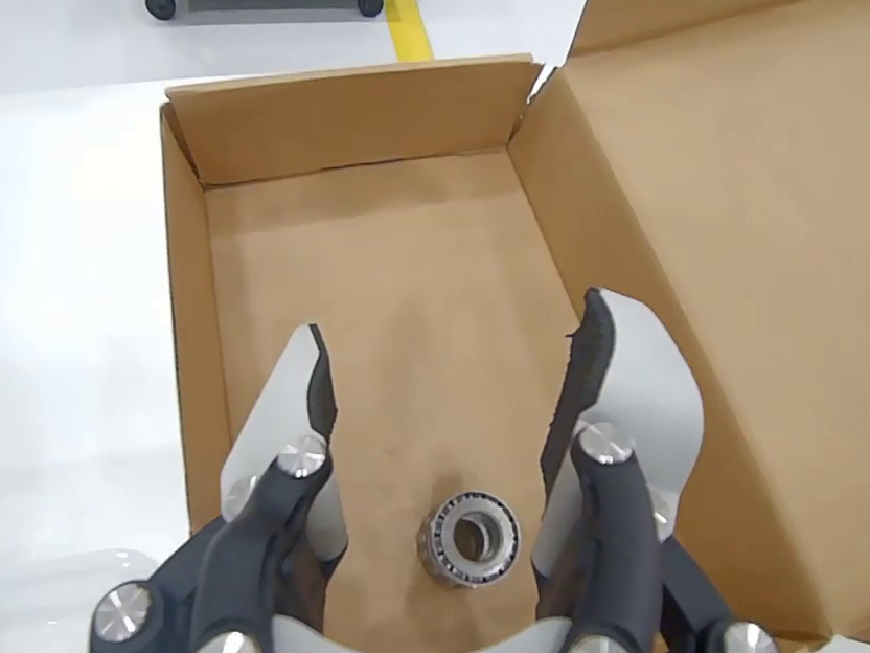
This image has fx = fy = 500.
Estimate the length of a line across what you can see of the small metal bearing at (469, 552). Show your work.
True span ≈ 3.7 cm
Edges: (469, 492), (469, 588)
Apparent span = 588 - 492 = 96 px
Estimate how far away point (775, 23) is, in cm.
27.0
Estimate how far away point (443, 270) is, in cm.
28.9
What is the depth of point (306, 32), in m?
1.191
